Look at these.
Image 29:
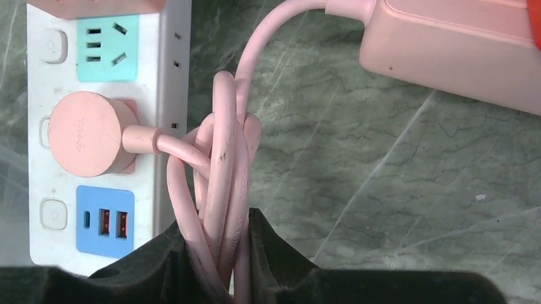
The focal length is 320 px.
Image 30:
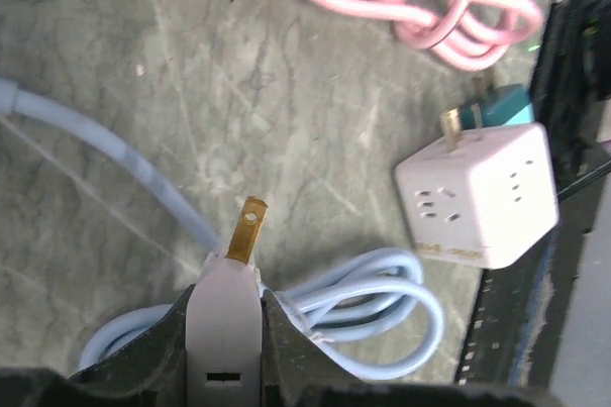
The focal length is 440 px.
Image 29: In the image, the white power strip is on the left.
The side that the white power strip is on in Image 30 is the right.
